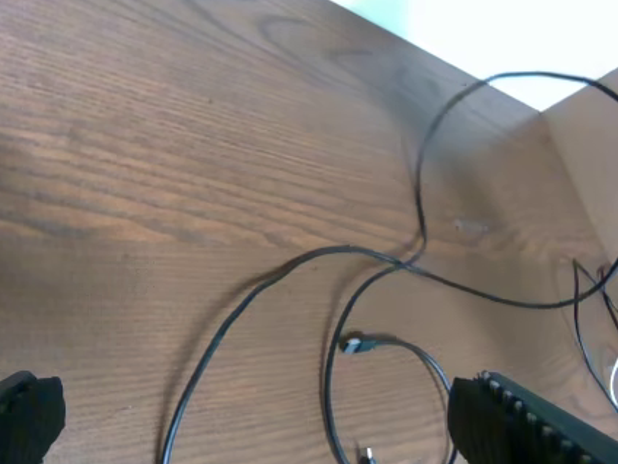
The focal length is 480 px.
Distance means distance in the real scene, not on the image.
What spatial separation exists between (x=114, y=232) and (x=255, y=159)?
0.152m

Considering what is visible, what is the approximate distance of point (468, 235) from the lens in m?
0.611

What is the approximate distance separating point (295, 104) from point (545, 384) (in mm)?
444

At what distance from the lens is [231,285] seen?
334mm

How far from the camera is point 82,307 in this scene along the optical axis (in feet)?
0.843

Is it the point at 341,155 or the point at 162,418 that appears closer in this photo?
the point at 162,418

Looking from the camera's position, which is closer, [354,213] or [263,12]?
[354,213]

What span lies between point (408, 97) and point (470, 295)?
280mm

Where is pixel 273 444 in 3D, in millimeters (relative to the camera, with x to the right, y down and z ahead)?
(-24, 138, 308)

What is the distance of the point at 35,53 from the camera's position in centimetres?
29.8

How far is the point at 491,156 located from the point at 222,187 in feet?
1.789

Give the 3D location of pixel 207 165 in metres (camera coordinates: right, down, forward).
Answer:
(-0.080, -0.052, 0.364)

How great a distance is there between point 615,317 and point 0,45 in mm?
959

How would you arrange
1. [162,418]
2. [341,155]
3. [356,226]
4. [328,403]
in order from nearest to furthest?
[162,418], [328,403], [356,226], [341,155]

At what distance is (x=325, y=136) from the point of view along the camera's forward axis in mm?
487

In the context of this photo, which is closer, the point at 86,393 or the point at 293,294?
the point at 86,393

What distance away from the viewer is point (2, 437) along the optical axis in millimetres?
74

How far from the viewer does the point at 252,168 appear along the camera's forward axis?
0.396 m

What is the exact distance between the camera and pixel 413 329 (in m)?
0.458

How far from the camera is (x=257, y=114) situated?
0.429 m

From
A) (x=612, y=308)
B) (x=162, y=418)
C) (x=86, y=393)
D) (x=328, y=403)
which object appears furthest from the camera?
(x=612, y=308)

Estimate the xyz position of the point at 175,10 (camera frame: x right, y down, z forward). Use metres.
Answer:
(-0.119, -0.196, 0.408)
